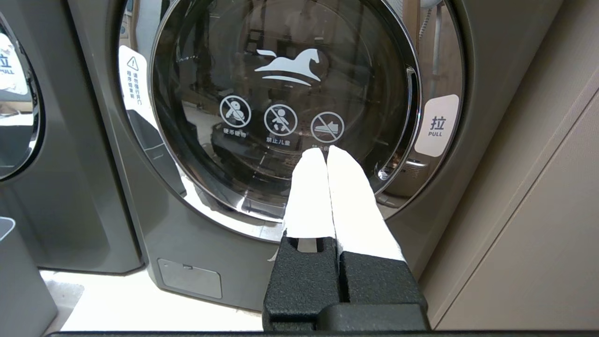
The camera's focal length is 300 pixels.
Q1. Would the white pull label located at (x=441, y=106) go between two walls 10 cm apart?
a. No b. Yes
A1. b

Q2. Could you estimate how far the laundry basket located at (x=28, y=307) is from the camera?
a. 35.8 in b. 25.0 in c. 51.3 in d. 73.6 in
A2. b

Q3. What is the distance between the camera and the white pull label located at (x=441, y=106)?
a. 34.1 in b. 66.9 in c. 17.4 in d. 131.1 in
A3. c

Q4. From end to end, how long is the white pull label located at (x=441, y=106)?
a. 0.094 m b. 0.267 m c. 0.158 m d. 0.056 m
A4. a

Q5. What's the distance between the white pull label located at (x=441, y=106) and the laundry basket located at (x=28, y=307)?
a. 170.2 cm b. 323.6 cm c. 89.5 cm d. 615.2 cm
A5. c

